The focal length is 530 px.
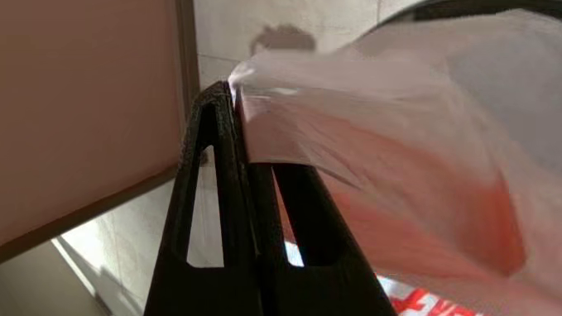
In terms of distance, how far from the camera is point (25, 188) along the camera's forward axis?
68.2cm

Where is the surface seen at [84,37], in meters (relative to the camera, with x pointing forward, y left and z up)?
(0.696, 0.269, 0.164)

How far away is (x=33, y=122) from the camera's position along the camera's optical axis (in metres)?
0.666

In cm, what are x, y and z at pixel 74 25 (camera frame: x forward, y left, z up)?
(67.7, 27.6, 17.6)

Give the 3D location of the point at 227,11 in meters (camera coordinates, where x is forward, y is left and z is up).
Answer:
(0.785, 0.082, 0.217)

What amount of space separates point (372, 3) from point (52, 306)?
1.158m

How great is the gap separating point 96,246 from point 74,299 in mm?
192

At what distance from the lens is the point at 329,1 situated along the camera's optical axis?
671 mm

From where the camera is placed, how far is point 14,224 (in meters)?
0.683

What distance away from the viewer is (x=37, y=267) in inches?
55.05

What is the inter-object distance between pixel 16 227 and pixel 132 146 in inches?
8.40

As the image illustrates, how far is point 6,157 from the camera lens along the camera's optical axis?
647 millimetres

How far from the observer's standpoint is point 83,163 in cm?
75.0

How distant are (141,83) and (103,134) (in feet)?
0.321

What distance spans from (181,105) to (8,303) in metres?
0.820

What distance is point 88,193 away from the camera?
771 millimetres

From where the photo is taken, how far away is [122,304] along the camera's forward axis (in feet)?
4.376
